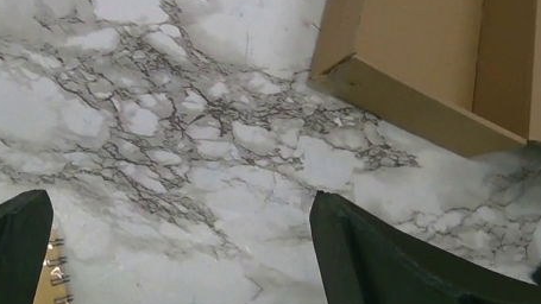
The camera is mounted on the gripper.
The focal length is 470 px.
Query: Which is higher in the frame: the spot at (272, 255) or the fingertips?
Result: the fingertips
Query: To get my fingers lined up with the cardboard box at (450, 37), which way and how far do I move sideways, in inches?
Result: 10.3 in to the right
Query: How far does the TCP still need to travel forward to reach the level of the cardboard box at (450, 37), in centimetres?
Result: approx. 30.6 cm
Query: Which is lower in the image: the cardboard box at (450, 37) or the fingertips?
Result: the fingertips
